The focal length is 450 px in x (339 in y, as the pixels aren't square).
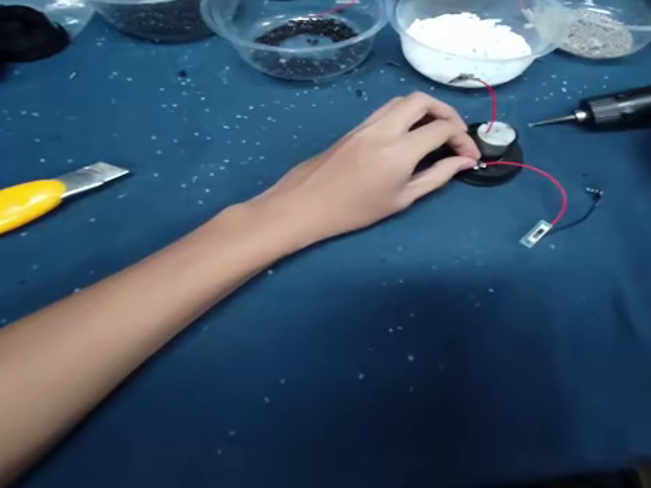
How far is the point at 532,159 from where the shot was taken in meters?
0.30

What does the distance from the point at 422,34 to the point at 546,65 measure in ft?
0.38

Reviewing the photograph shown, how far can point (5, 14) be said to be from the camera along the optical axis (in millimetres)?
349

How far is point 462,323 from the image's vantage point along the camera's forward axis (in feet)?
0.89

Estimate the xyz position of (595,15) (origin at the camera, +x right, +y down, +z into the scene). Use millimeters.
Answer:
(258, -282, 333)

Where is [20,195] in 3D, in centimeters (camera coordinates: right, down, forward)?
(-17.4, -4.2, 30.0)

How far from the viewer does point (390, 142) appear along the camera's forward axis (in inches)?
9.31

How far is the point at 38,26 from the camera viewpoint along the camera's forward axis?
0.36 metres

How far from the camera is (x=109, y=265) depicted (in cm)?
30.4

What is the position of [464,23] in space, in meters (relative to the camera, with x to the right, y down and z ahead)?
(0.118, -0.251, 0.328)

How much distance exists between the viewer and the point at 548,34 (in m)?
0.33

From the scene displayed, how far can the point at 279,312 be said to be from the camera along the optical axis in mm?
281

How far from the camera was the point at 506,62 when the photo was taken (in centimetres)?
31.5
